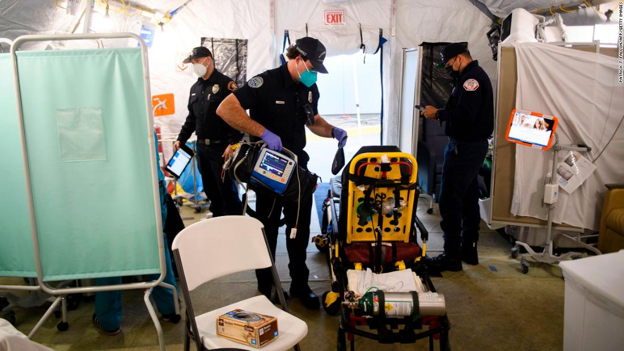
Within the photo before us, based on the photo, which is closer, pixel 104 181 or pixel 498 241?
pixel 104 181

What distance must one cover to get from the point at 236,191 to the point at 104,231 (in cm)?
174

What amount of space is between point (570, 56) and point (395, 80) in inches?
100

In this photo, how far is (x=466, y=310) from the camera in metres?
2.79

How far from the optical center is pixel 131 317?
8.96 ft

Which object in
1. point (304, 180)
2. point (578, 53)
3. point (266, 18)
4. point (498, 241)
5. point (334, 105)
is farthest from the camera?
point (334, 105)

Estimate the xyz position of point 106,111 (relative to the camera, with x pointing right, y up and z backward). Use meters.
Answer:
(-0.93, 0.29, -1.96)

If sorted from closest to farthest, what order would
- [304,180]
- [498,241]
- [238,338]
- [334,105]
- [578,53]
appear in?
[238,338] < [304,180] < [578,53] < [498,241] < [334,105]

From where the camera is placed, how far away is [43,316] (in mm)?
2416

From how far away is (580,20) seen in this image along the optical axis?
5.15m

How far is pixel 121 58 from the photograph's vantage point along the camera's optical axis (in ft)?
6.26

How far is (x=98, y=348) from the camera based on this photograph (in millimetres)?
2404

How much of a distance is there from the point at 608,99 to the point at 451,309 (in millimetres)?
2135

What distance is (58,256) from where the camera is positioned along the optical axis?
6.87 ft

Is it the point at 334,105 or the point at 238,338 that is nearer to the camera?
the point at 238,338

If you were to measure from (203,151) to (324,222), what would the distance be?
121 cm

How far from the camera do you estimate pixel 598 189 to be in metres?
3.52

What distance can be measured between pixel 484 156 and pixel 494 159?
411 mm

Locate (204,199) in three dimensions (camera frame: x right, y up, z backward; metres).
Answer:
(-1.35, -0.31, -5.46)

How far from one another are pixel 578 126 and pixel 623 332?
7.23 ft

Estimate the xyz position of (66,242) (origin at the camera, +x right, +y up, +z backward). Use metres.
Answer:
(-1.18, -0.32, -2.08)

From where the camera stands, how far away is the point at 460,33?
18.5 feet
